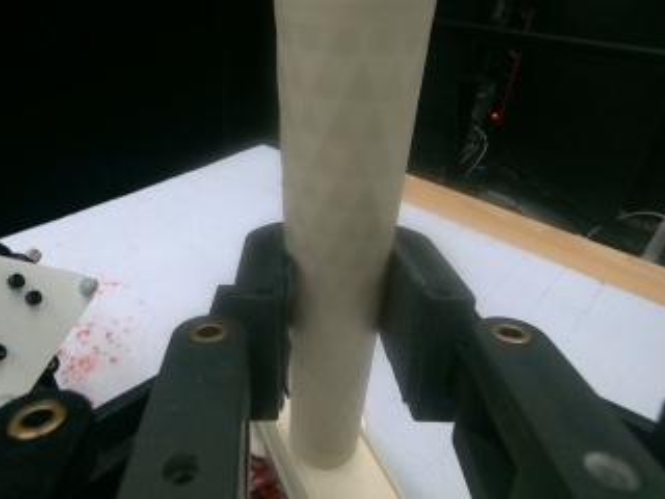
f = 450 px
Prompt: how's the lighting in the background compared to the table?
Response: the background is very dark while the table is brightly lit.

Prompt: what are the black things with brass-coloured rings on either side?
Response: they're the fingers of the gripper.

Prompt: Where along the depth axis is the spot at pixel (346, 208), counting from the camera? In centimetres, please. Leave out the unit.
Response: 8.0

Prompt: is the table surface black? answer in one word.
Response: no

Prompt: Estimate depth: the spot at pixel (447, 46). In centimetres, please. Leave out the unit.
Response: 138.1

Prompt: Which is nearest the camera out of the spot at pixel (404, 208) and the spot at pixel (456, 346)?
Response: spot at pixel (456, 346)

